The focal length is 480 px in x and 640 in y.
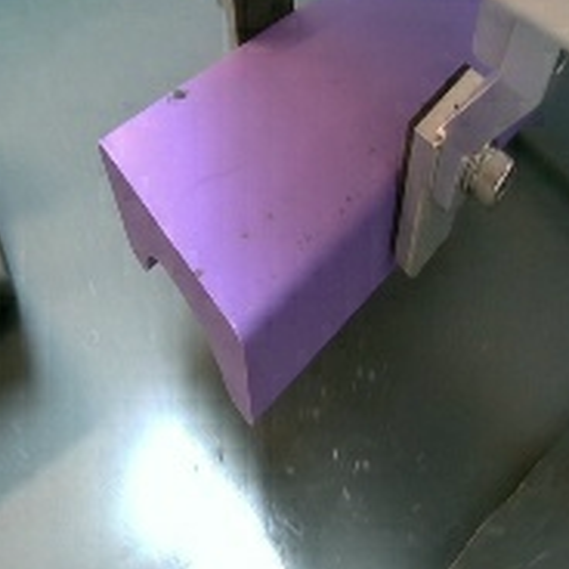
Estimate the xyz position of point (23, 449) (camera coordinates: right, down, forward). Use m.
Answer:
(-0.085, 0.040, 0.164)

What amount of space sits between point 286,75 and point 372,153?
0.033 metres

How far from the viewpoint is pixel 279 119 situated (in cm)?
12.9

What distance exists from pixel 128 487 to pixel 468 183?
12.3 cm

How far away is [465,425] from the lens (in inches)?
6.40

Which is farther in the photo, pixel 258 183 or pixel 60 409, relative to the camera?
pixel 60 409

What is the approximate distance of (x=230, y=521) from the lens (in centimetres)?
15.3

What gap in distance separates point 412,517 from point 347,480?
22mm

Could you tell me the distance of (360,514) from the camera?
0.152 meters

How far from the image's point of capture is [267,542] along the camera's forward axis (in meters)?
0.150

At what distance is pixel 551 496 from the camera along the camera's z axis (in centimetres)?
13.6

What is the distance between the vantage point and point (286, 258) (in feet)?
0.357

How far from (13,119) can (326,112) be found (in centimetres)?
17.0

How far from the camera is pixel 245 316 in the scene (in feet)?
0.338

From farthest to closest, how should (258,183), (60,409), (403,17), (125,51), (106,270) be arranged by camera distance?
1. (125,51)
2. (106,270)
3. (60,409)
4. (403,17)
5. (258,183)

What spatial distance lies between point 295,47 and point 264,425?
0.092 metres

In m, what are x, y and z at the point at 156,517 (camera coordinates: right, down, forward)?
(-0.039, 0.054, 0.154)

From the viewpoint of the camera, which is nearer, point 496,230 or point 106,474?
point 106,474

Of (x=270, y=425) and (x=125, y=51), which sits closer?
(x=270, y=425)

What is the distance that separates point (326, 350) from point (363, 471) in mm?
34

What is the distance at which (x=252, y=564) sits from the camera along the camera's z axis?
148mm

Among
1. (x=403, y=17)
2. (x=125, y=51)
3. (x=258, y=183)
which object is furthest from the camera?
(x=125, y=51)

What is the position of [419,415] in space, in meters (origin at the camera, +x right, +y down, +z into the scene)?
(0.046, 0.034, 0.165)
